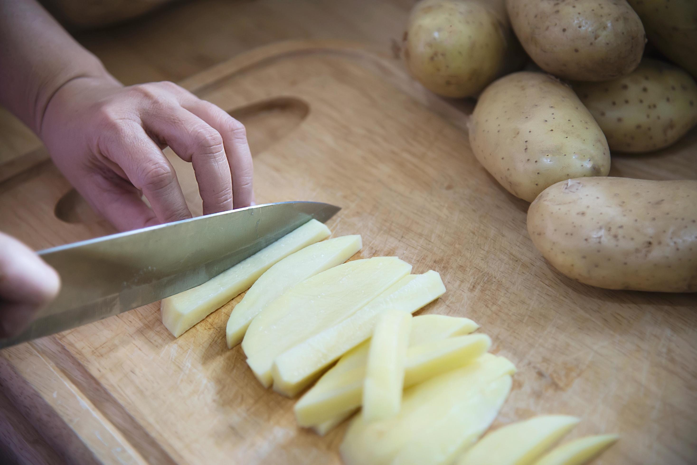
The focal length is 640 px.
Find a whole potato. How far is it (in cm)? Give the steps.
Pixel: (536, 133)
Endpoints: (474, 107), (608, 165)
Apparent size = sqrt((608 - 474)^2 + (165 - 107)^2) = 146 px
Physical size: about 7.7 cm
Depth = focal length * physical size / apparent size = 640 * 7.7 / 146 = 33.8 cm
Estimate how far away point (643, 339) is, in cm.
29.8
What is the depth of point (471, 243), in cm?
34.1
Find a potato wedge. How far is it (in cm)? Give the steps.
Pixel: (414, 374)
Endpoints: (295, 412), (489, 338)
Apparent size = sqrt((489 - 295)^2 + (412 - 338)^2) = 208 px
Physical size: about 8.6 cm
Depth = focal length * physical size / apparent size = 640 * 8.6 / 208 = 26.5 cm
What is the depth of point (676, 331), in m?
0.300
